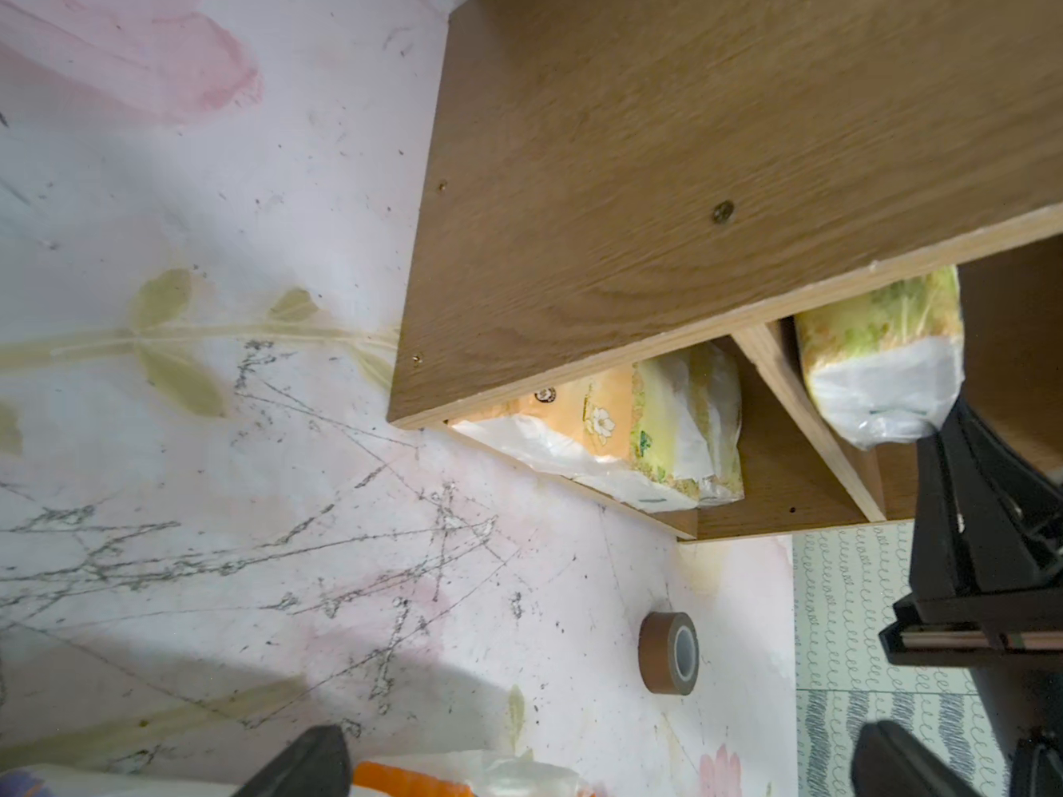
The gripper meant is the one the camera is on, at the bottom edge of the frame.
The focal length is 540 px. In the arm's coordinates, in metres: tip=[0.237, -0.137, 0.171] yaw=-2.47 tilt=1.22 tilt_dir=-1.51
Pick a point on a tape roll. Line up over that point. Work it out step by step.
Tape roll: pixel (671, 651)
Spot straight below the gripper: (195, 730)
Gap right in the picture ≈ 0.291 m
Gap up in the picture ≈ 0.037 m
Picture right, in the arm's axes = (cos(yaw), sin(yaw)) = (cos(-2.47), sin(-2.47)) = (-0.783, -0.622)
Picture up, in the arm's axes = (-sin(yaw), cos(yaw)) = (0.622, -0.783)
Move = gap right × picture right + gap up × picture up = 0.291 × (-0.783, -0.622) + 0.037 × (0.622, -0.783) = (-0.205, -0.210) m
Target = tip + move = (0.237, -0.137) + (-0.205, -0.210) = (0.032, -0.347) m
Distance to move = √((-0.205)² + (-0.210)²) = 0.293 m
Lined up to begin with (within 0.02 m)? 0.293 ≥ 0.02, so no
